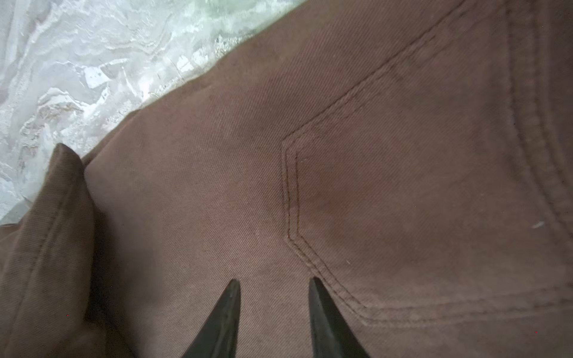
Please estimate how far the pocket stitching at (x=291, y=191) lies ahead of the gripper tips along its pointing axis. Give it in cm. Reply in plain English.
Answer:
The remaining forward travel before the fingers are even with the pocket stitching at (x=291, y=191) is 4.7 centimetres.
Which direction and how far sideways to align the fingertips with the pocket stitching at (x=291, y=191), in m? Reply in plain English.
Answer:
Lining my fingers up with the pocket stitching at (x=291, y=191) takes a sideways move of 0.013 metres right.
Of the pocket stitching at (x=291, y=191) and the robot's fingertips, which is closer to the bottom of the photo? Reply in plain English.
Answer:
The robot's fingertips are closer to the bottom edge than the pocket stitching at (x=291, y=191).
